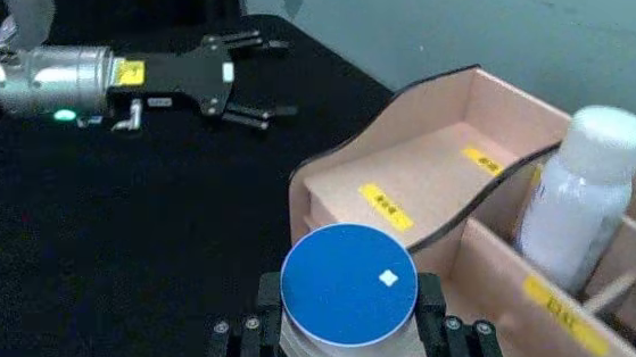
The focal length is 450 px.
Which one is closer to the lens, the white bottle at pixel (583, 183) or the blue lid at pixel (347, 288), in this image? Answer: Between the white bottle at pixel (583, 183) and the blue lid at pixel (347, 288), the one closer to the camera is the blue lid.
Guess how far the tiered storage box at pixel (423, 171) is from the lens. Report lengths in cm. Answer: The camera is separated from the tiered storage box at pixel (423, 171) by 35.6 cm.
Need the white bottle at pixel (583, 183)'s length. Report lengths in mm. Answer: The longest measurement of the white bottle at pixel (583, 183) is around 98 mm.
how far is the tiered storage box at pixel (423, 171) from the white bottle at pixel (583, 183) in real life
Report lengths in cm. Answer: The vector from the white bottle at pixel (583, 183) to the tiered storage box at pixel (423, 171) has a length of 14.3 cm.
